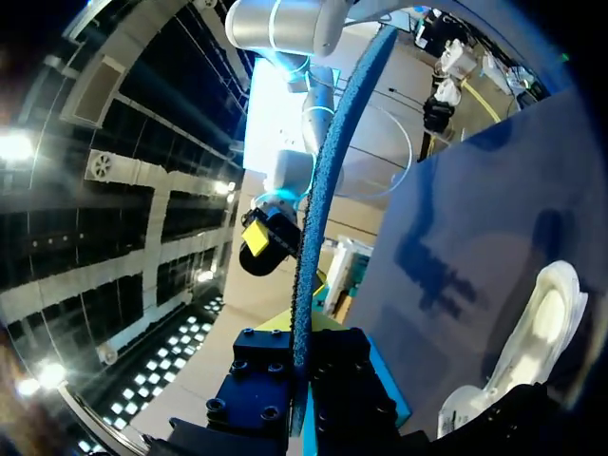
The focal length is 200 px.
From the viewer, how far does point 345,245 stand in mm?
1747

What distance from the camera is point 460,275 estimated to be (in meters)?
0.311

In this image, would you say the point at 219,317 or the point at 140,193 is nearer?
the point at 219,317

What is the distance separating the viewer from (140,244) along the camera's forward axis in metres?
3.459

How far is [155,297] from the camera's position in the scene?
164.57 inches

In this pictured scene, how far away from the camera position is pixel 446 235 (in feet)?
1.307

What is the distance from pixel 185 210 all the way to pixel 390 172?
193.50 inches

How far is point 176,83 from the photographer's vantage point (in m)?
2.713

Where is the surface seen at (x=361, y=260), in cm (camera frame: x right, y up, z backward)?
(53.1, -25.0, -173.4)

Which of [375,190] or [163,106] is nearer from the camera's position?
[375,190]

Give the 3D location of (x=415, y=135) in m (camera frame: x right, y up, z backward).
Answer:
(1.291, 1.107, -1.825)

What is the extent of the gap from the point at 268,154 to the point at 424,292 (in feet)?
5.187

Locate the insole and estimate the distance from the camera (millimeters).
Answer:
[323,190], 64 millimeters

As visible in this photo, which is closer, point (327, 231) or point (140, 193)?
point (327, 231)

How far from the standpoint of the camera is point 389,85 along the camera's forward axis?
1711mm

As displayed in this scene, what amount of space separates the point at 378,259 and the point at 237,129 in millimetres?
6120

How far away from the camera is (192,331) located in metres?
4.695

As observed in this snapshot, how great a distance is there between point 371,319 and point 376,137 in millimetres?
1902
